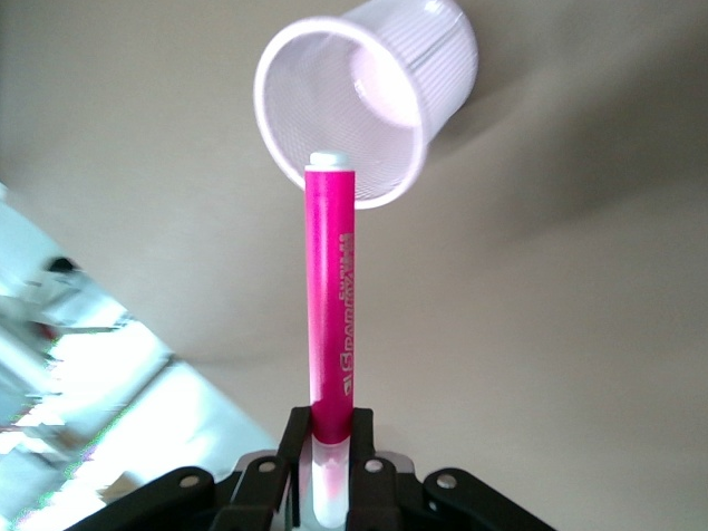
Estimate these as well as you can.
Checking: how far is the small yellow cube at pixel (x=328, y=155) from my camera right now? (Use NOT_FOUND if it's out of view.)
NOT_FOUND
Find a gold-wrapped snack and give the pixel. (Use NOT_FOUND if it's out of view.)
NOT_FOUND
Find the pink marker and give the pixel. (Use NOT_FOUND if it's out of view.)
(x=330, y=300)
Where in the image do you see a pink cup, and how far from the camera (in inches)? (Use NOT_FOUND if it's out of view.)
(x=433, y=55), 7.3 inches
